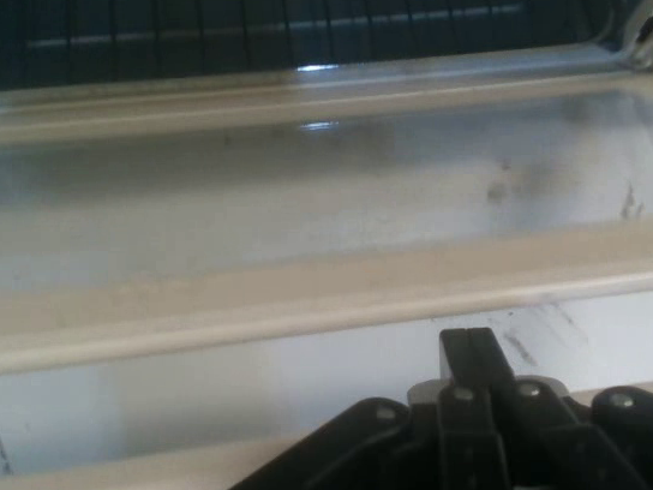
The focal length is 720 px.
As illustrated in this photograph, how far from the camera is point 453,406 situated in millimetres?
130

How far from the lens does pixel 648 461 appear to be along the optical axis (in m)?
0.13

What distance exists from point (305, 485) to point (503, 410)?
0.143ft

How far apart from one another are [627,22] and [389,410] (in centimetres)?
32.0

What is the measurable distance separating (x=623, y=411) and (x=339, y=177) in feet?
0.87

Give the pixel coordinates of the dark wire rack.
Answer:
(255,10)

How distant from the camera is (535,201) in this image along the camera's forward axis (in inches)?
15.05

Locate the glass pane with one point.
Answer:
(315,192)

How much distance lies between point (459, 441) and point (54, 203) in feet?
1.00

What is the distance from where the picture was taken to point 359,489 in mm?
123

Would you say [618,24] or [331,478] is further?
[618,24]

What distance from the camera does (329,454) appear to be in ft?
0.39

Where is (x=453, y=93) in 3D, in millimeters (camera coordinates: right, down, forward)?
(69, -83, 397)

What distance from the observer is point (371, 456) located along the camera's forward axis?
124mm

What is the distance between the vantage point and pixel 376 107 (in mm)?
396

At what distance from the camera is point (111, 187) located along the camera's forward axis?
1.230 ft

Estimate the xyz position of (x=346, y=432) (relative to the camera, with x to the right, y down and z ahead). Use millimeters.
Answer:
(3, 33, 126)
